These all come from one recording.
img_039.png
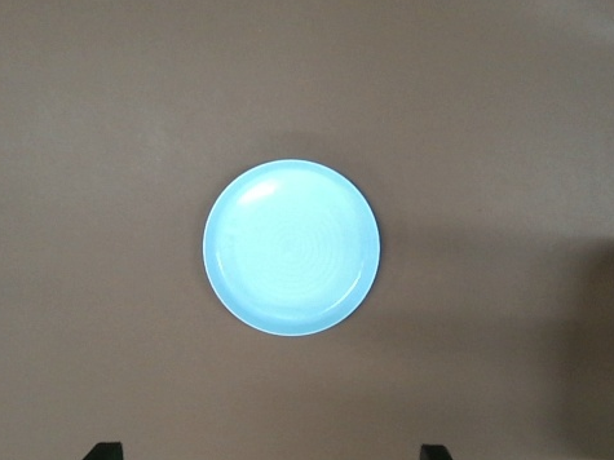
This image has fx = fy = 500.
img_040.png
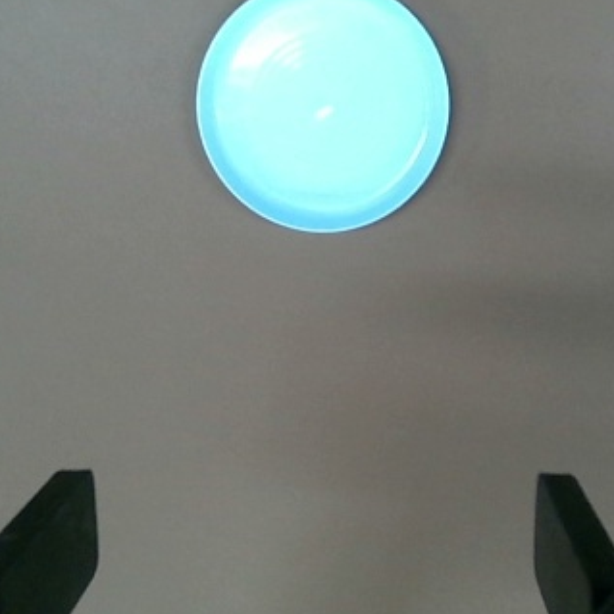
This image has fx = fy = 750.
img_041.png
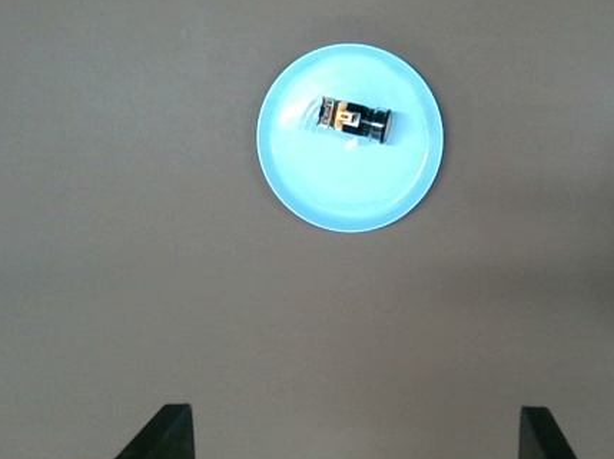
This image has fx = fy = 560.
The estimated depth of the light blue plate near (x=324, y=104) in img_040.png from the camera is 0.560 metres.
